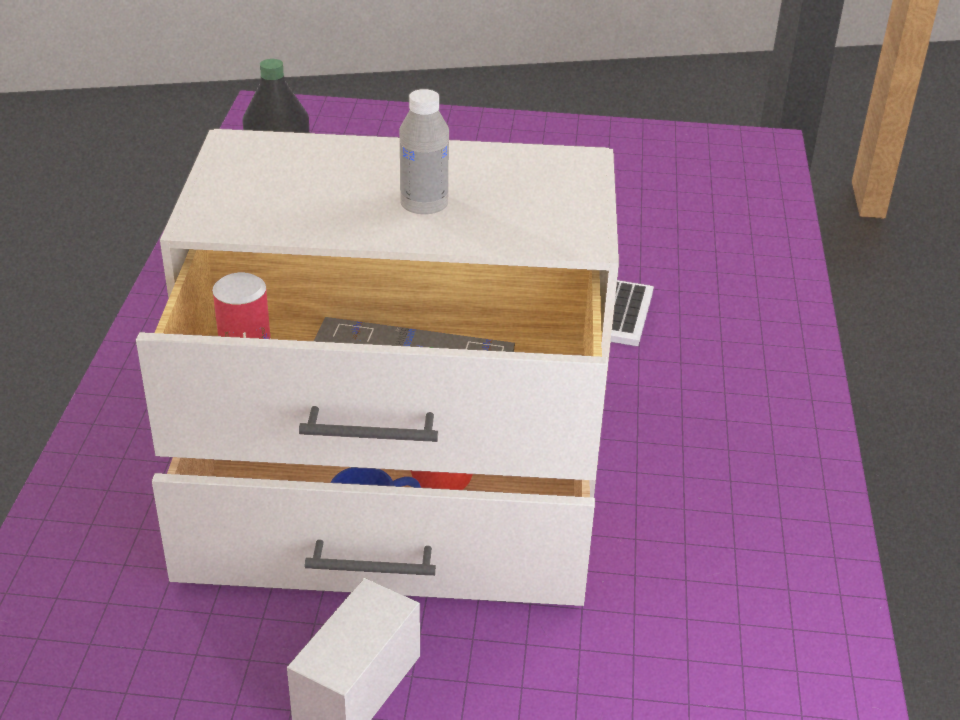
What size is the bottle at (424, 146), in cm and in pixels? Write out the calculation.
True size ≈ 13.1 cm
Edge pixels: (424, 89), (424, 213)
Apparent size = 213 − 89 = 124 px
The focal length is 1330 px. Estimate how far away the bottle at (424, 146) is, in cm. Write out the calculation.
Distance = focal length × true size / apparent size = 1330 × 13.1 / 124 = 140.5 cm
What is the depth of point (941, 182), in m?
3.37
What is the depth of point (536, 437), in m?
1.29
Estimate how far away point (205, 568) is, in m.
1.39
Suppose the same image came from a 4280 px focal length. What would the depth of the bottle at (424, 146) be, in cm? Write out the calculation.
Distance = focal length × true size / apparent size = 4280 × 13.1 / 124 = 452.2 cm
